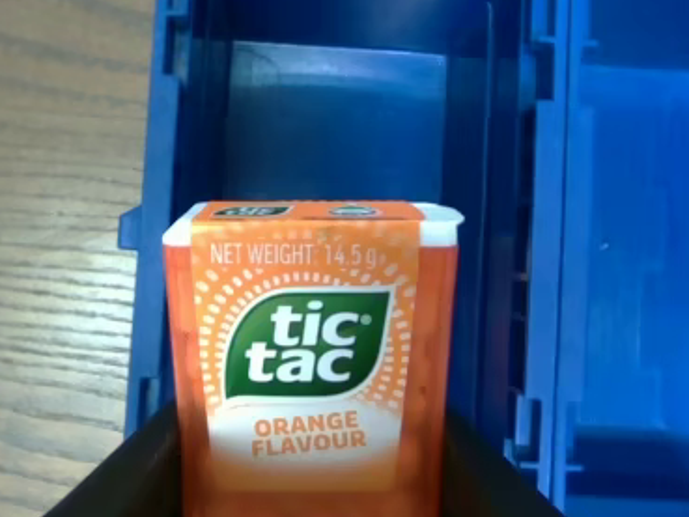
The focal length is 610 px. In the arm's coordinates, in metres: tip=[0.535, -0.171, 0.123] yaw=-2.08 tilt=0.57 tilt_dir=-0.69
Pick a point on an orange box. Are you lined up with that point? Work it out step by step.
Orange box: at (309, 280)
Going straight down, the gripper lands at: (300, 440)
Offset right in the image ~ -0.001 m
Offset up in the image ~ 0.026 m
Image right, in the arm's axes = (cos(yaw), sin(yaw)) = (cos(-2.08), sin(-2.08)) = (-0.487, -0.873)
Image up, in the arm's axes = (-sin(yaw), cos(yaw)) = (0.873, -0.487)
Move = offset right * image right + offset up * image up = -0.001 * (-0.487, -0.873) + 0.026 * (0.873, -0.487) = (0.023, -0.012) m
New position = tip + move = (0.535, -0.171) + (0.023, -0.012) = (0.558, -0.183) m
Length of the move = sqrt(0.023**2 + (-0.012)**2) = 0.026 m
Lined up (within 0.02 m)? 0.026 >= 0.02, so no
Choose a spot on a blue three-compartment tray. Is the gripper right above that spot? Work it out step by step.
Blue three-compartment tray: at (624, 86)
Going straight down, the gripper lands at: (300, 440)
Offset right in the image ~ 0.125 m
Offset up in the image ~ 0.098 m
Image right, in the arm's axes = (cos(yaw), sin(yaw)) = (cos(-2.08), sin(-2.08)) = (-0.487, -0.873)
Image up, in the arm's axes = (-sin(yaw), cos(yaw)) = (0.873, -0.487)
Move = offset right * image right + offset up * image up = 0.125 * (-0.487, -0.873) + 0.098 * (0.873, -0.487) = (0.025, -0.157) m
New position = tip + move = (0.535, -0.171) + (0.025, -0.157) = (0.560, -0.328) m
Length of the move = sqrt(0.025**2 + (-0.157)**2) = 0.159 m
Lined up (within 0.02 m)? 0.159 >= 0.02, so no
